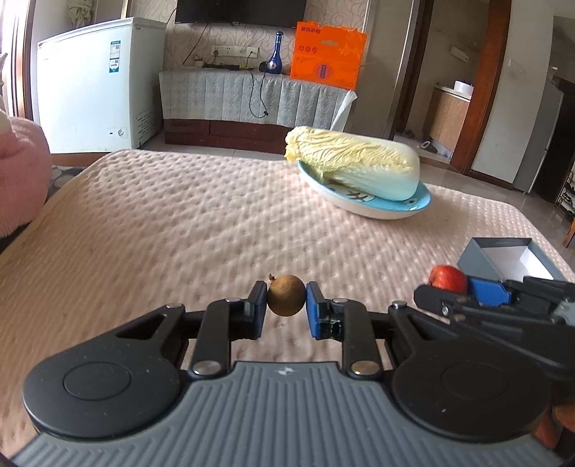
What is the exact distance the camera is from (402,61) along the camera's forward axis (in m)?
1.657

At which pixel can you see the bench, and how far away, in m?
[180, 223], 0.272 m

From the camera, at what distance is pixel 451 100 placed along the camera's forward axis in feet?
8.273

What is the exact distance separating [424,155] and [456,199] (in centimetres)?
236.9

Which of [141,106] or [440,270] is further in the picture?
[141,106]

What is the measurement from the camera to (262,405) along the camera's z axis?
1.92 inches

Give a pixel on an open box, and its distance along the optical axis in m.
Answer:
(503,253), 0.283 m

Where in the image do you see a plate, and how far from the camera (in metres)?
(363, 207), 0.305 metres

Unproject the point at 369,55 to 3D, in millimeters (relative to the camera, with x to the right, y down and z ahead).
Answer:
(614, -1266, 1644)

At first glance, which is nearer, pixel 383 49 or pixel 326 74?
pixel 326 74

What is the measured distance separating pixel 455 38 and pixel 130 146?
12.701ft

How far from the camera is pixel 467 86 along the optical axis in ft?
7.393

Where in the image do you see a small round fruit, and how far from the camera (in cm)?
[286, 295], 13.0 cm

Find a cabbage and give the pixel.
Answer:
[356,165]

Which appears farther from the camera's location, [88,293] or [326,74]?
[326,74]

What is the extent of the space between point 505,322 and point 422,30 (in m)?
3.705

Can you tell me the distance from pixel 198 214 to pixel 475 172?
291.2 cm

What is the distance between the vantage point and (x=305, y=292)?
0.443ft

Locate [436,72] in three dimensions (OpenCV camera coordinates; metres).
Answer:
(1.960, -1.999, 2.685)

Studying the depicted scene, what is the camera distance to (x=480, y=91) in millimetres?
1854

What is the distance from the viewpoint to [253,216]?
303 mm

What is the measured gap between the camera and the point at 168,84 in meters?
1.395
